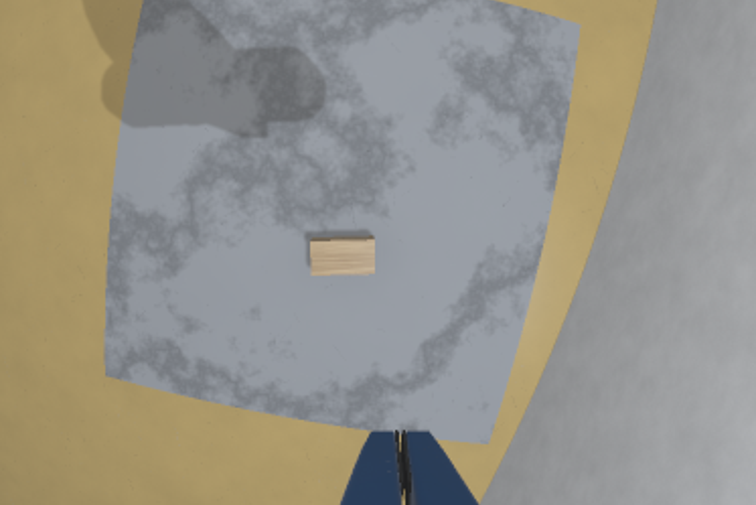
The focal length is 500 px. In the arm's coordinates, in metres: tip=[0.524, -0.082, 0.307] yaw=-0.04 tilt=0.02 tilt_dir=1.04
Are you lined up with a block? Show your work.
Block: pixel (343, 256)
Going straight down, the gripper lands at: (374, 248)
Gap right in the picture ≈ -0.025 m
Gap up in the picture ≈ -0.003 m
Picture right, in the arm's axes = (cos(yaw), sin(yaw)) = (cos(-0.04), sin(-0.04)) = (0.999, -0.040)
Picture up, in the arm's axes = (-sin(yaw), cos(yaw)) = (0.040, 0.999)
Move = gap right × picture right + gap up × picture up = -0.025 × (0.999, -0.040) + (-0.003) × (0.040, 0.999) = (-0.025, -0.002) m
Target = tip + move = (0.524, -0.082) + (-0.025, -0.002) = (0.499, -0.084) m
Distance to move = √((-0.025)² + (-0.002)²) = 0.025 m
Lined up (within 0.02 m)? 0.025 ≥ 0.02, so no
